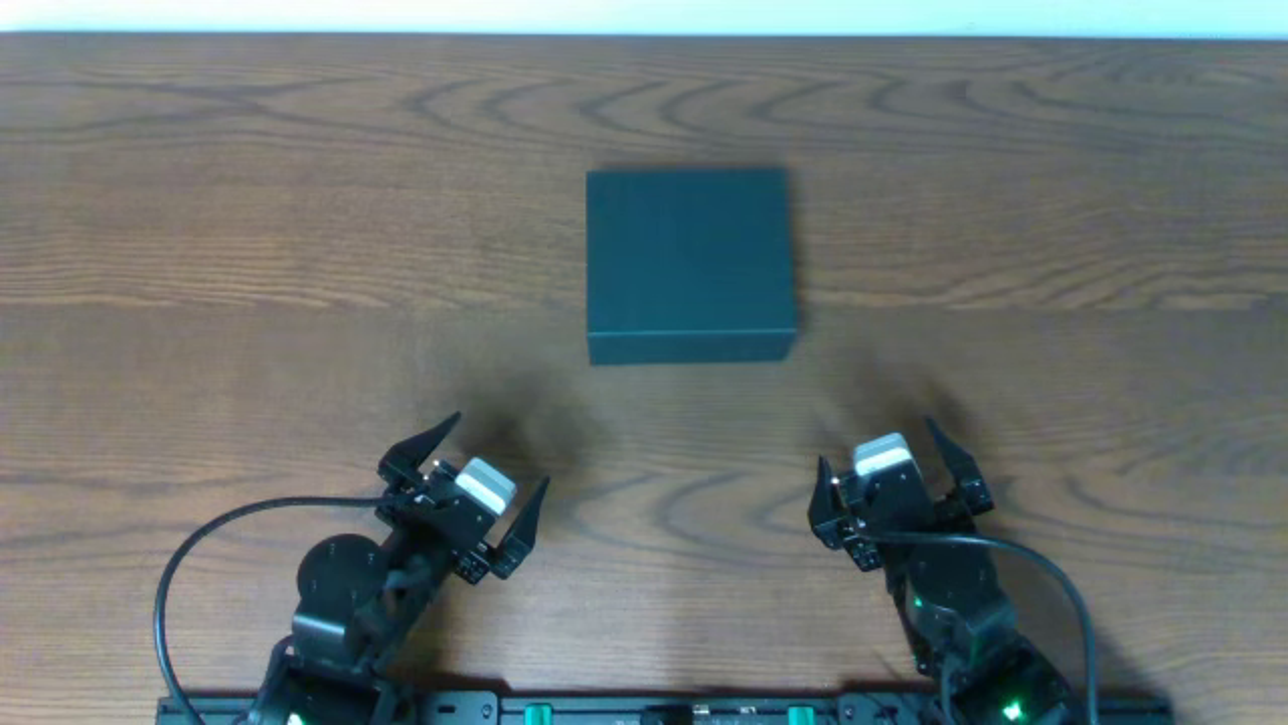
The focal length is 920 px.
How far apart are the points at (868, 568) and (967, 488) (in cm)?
10.9
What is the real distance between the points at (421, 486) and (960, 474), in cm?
42.5
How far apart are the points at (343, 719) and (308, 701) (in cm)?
2.7
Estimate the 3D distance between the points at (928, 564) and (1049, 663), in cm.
11.3
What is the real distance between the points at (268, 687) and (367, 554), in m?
0.123
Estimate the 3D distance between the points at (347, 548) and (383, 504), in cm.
11.1
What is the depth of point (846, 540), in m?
0.739
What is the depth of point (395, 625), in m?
0.663
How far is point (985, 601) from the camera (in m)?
0.605
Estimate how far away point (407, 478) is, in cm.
69.9
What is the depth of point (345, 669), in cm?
61.9
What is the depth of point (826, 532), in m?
0.766
